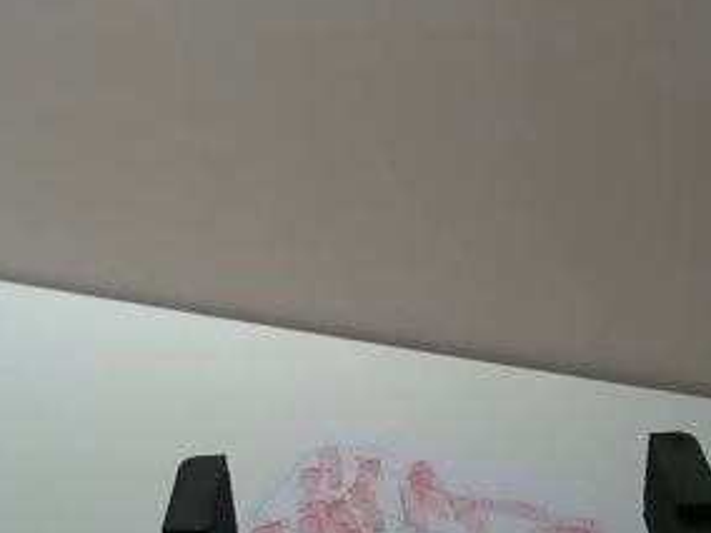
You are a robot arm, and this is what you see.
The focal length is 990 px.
[request] Estimate how far from the lens the spot at (391, 459) is. Use a full sentence.
[reply] The spot at (391, 459) is at a depth of 59.9 cm.
[request] Estimate how far from the lens the spot at (296, 499) is. Use a full sentence.
[reply] The spot at (296, 499) is at a depth of 56.8 cm.
[request] Estimate how far from the lens the spot at (401, 406) is. Use a full sentence.
[reply] The spot at (401, 406) is at a depth of 64.8 cm.
[request] Estimate how far from the lens the spot at (229, 356) is. Use a full sentence.
[reply] The spot at (229, 356) is at a depth of 70.8 cm.
[request] Estimate how far from the lens the spot at (168, 171) is. Use a full sentence.
[reply] The spot at (168, 171) is at a depth of 73.1 cm.
[request] Estimate how far from the lens the spot at (524, 261) is. Use a full sentence.
[reply] The spot at (524, 261) is at a depth of 66.3 cm.
[request] What is the distance between the camera and the spot at (61, 226)? Use a full sentence.
[reply] The camera is separated from the spot at (61, 226) by 78.8 cm.
